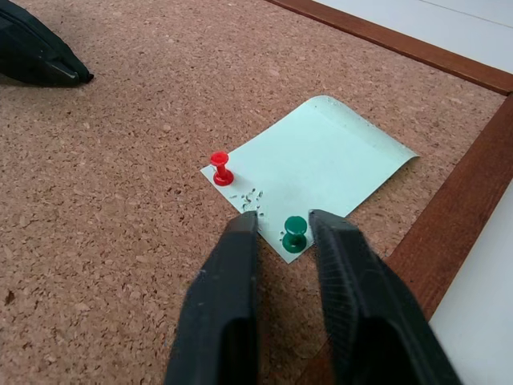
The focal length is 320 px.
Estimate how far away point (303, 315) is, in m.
0.090
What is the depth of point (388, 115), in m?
0.142
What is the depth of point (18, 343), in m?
0.085
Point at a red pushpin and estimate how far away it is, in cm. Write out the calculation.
Pixel: (223, 176)
Edges: (216, 151), (225, 185)
Size in the image = √((225 - 216)² + (185 - 151)²) = 35 px
Real size ≈ 1.3 cm
Depth = focal length × real size / size in the image = 320 × 1.3 / 35 = 11.9 cm
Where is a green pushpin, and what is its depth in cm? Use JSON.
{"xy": [294, 240], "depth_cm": 10.0}
